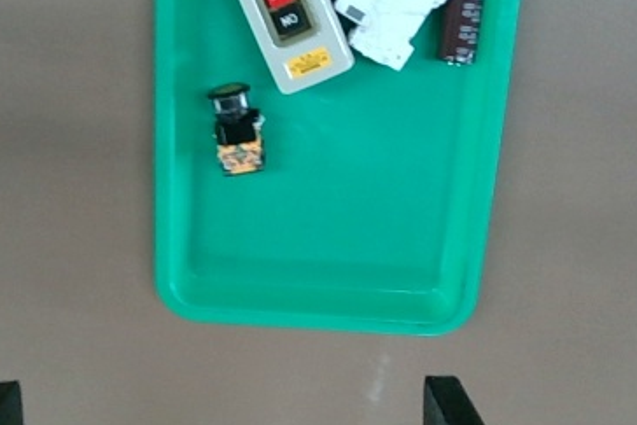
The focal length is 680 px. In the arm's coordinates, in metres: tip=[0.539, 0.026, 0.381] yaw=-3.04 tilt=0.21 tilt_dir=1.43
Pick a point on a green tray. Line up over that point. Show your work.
Green tray: pixel (356, 233)
Going straight down, the gripper lands at: (278, 85)
Gap right in the image ≈ 0.061 m
Gap up in the image ≈ -0.138 m
Image right, in the arm's axes = (cos(yaw), sin(yaw)) = (cos(-3.04), sin(-3.04)) = (-0.995, -0.101)
Image up, in the arm's axes = (-sin(yaw), cos(yaw)) = (0.101, -0.995)
Move = gap right × image right + gap up × image up = 0.061 × (-0.995, -0.101) + (-0.138) × (0.101, -0.995) = (-0.075, 0.131) m
Goal = tip + move = (0.539, 0.026) + (-0.075, 0.131) = (0.464, 0.157) m
Length of the move = √((-0.075)² + 0.131²) = 0.151 m
Lined up to begin with (within 0.02 m)? 0.151 ≥ 0.02, so no
